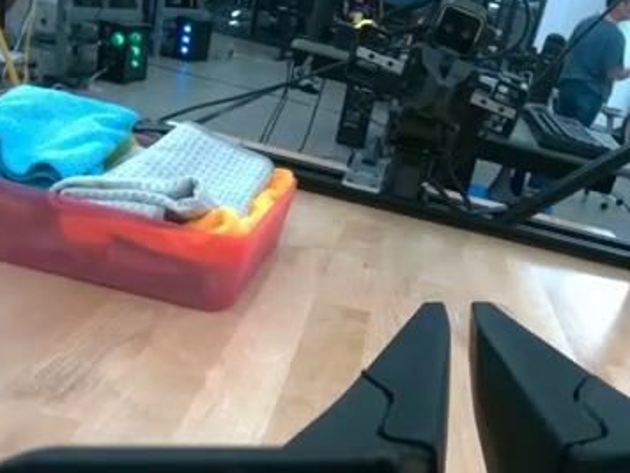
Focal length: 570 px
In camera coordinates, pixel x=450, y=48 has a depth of 584 millimetres.
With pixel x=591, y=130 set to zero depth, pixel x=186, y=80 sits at 3833 millimetres.
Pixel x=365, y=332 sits 465 millimetres from the camera.
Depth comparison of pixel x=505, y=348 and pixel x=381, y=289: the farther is pixel x=381, y=289.
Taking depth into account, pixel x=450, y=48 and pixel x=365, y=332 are 316 millimetres apart.
